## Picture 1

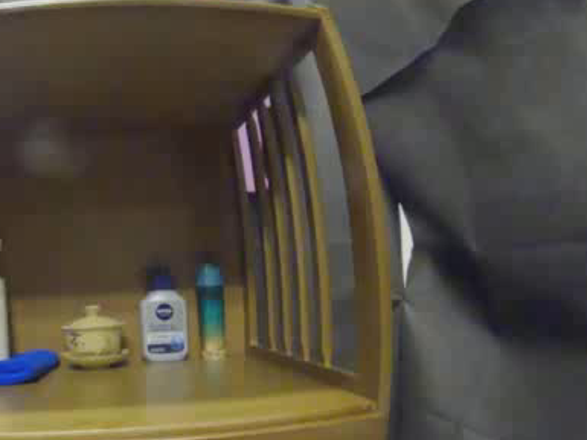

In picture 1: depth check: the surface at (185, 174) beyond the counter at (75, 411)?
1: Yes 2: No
1

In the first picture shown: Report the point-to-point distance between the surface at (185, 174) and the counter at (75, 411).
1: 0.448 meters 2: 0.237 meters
1

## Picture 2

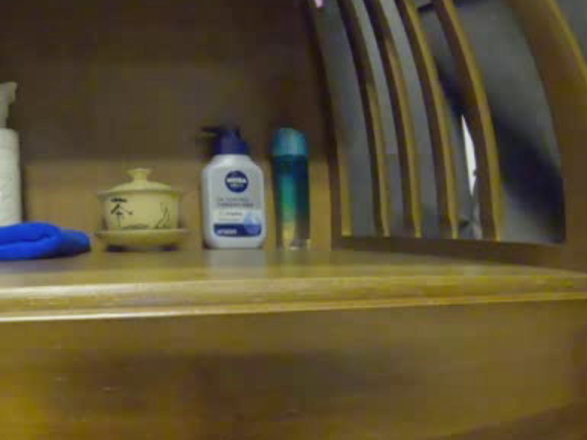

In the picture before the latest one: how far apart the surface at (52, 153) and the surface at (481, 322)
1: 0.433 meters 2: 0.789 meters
2

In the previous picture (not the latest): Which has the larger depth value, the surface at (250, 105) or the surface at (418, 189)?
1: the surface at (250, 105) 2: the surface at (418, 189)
2

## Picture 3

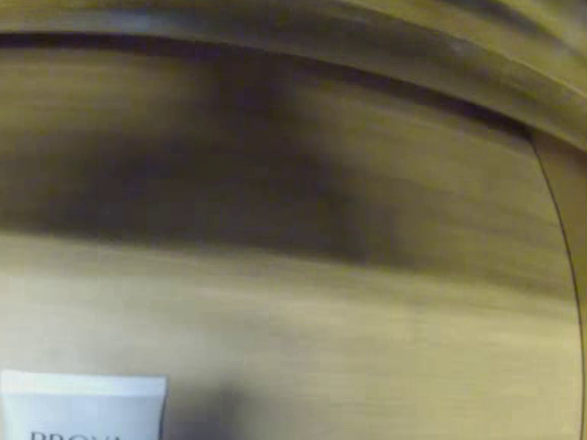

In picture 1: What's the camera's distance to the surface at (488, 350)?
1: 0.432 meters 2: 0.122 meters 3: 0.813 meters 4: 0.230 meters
3

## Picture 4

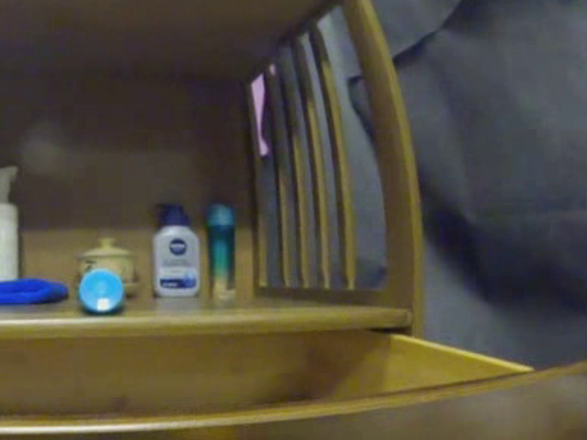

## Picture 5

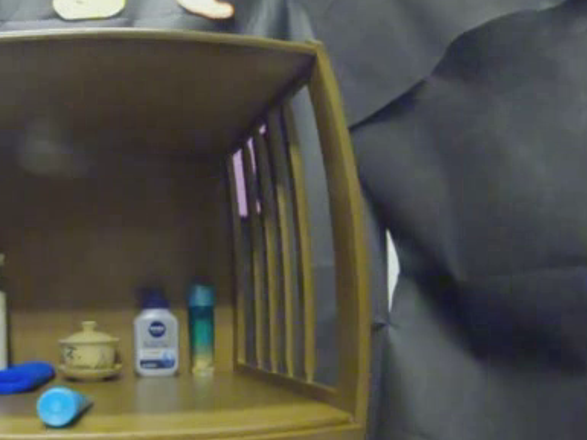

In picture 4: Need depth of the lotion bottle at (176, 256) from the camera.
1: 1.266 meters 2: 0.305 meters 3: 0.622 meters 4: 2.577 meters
3

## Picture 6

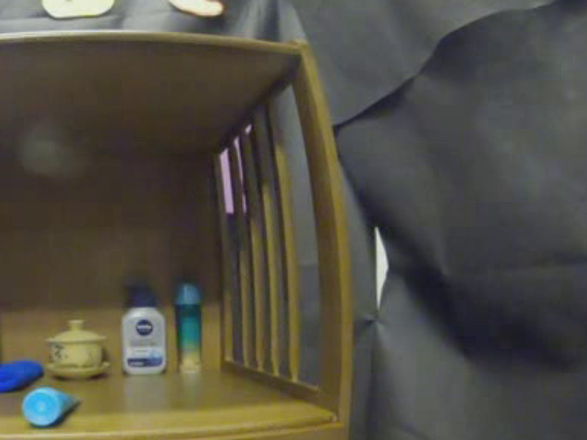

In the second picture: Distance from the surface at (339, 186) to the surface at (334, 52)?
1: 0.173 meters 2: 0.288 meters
1

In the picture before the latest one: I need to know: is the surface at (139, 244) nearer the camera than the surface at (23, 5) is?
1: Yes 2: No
1

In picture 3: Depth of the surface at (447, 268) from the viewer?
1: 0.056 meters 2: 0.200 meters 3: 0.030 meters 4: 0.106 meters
2

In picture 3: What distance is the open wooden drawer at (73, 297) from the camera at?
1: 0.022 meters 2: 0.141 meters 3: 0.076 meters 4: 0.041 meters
2

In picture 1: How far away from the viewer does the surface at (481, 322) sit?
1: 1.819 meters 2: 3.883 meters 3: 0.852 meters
3

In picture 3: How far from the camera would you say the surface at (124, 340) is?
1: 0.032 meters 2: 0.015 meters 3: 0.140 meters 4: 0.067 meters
3

